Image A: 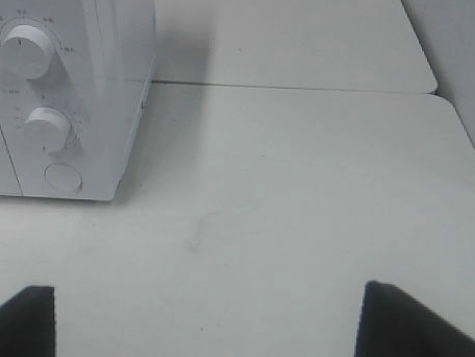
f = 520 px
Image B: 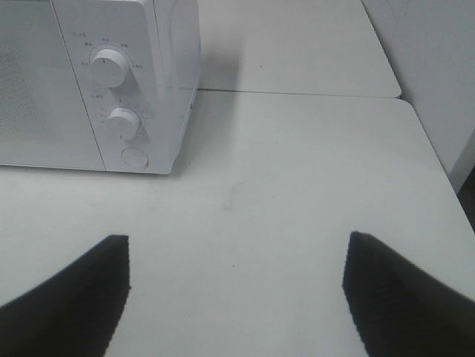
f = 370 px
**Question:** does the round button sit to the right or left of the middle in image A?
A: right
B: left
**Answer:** B

